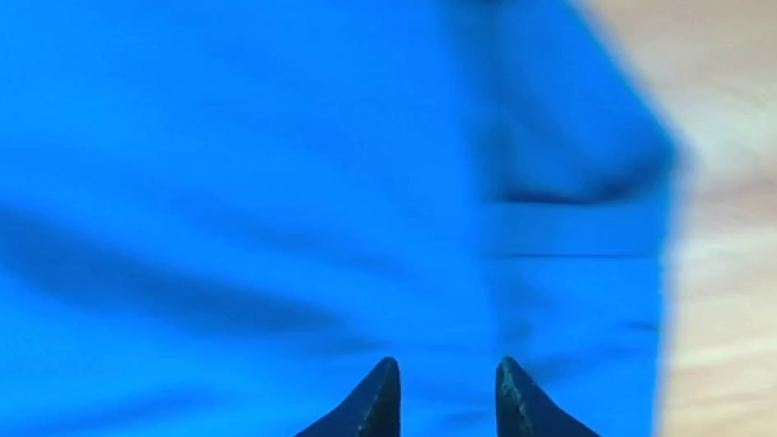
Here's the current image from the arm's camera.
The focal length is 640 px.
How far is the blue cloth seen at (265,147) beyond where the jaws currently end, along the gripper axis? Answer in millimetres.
Approximately 68 mm.

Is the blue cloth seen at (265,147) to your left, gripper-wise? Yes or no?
yes

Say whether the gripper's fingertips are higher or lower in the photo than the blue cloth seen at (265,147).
Lower.

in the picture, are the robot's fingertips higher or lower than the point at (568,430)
Higher.

